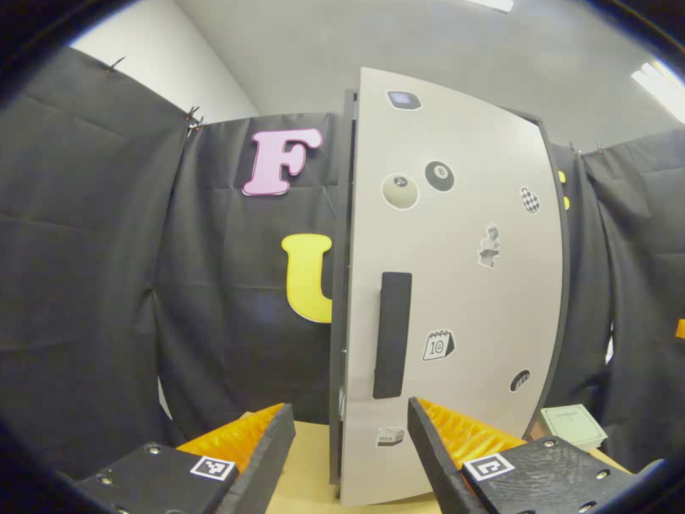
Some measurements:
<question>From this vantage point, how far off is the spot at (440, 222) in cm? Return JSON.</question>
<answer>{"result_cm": 38.1}</answer>
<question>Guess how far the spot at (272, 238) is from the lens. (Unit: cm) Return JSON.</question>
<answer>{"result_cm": 90.3}</answer>
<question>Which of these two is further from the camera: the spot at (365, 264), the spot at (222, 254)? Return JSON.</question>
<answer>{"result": "spot at (222, 254)"}</answer>
